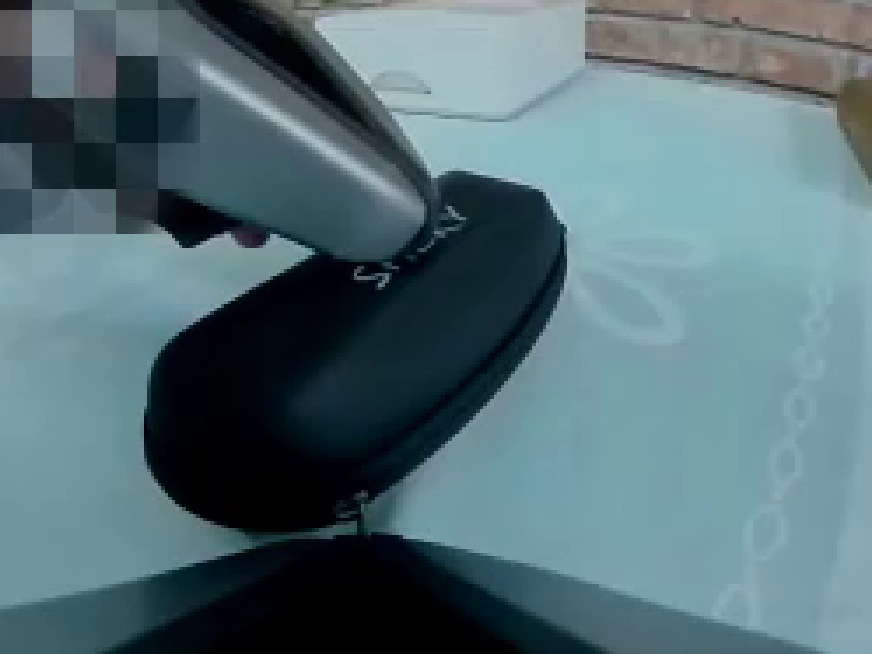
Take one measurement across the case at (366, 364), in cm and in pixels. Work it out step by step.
Actual size ≈ 5.8 cm
Endpoints: (306, 263), (423, 458)
Size in the image = √((423 − 306)² + (458 − 263)²) = 227 px
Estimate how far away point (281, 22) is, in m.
0.145
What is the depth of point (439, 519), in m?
0.134
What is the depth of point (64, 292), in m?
0.255
